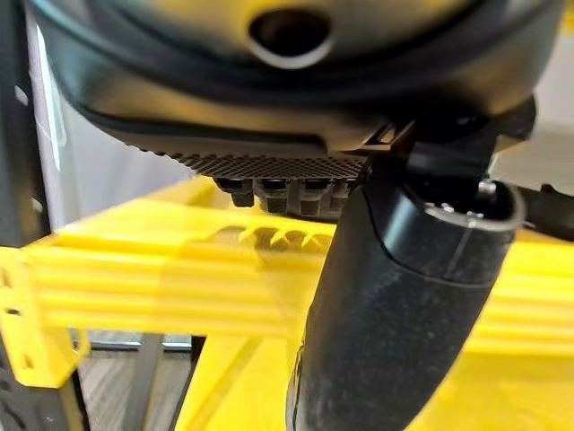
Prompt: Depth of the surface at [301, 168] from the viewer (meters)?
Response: The depth is 0.078 m.

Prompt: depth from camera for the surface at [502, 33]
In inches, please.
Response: 1.6 in or so.

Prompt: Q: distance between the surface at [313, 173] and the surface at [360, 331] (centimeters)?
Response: Estimated: 4.6 cm.

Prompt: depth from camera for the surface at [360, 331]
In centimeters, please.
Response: Depth: 6.8 cm.

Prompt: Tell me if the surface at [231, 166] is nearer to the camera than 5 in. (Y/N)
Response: Y

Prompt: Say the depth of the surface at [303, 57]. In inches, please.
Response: I'd estimate 1.8 in.

